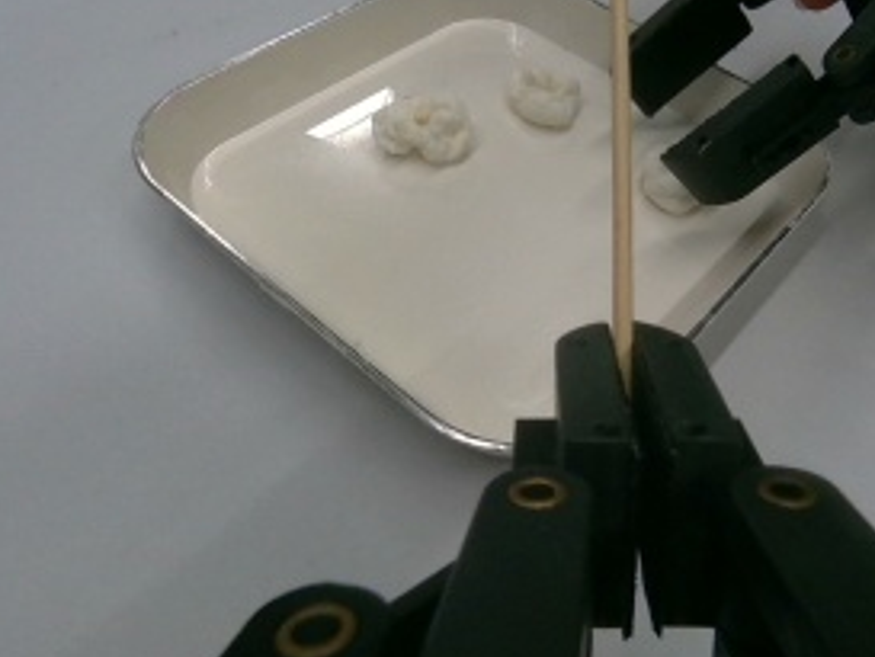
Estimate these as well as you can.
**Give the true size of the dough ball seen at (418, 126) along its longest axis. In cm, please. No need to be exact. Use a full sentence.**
Measured end to end, the dough ball seen at (418, 126) is approximately 3 cm.

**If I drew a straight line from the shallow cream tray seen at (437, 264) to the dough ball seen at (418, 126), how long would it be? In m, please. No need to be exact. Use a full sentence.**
The shallow cream tray seen at (437, 264) and the dough ball seen at (418, 126) are 0.05 m apart.

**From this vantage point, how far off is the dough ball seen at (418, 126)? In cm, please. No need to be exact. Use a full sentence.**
Seen from the camera, the dough ball seen at (418, 126) lies at a depth of 20 cm.

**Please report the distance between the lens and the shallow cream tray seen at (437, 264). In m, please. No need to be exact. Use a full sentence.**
From the lens, the shallow cream tray seen at (437, 264) is about 0.18 m away.

